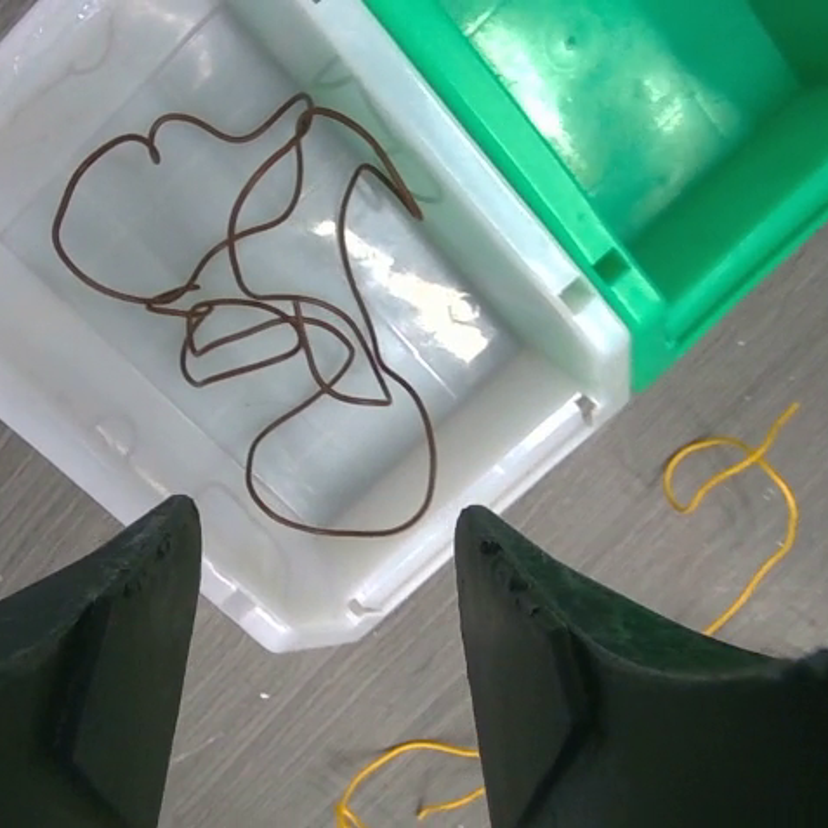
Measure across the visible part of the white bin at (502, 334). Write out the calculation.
True span ≈ 11.8 cm
Edge pixels: (74, 482), (430, 92)
Apparent span = √((430 - 74)² + (482 - 92)²) = 528 px
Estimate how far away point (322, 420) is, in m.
0.257
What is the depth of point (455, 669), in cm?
29.4
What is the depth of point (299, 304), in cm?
24.5
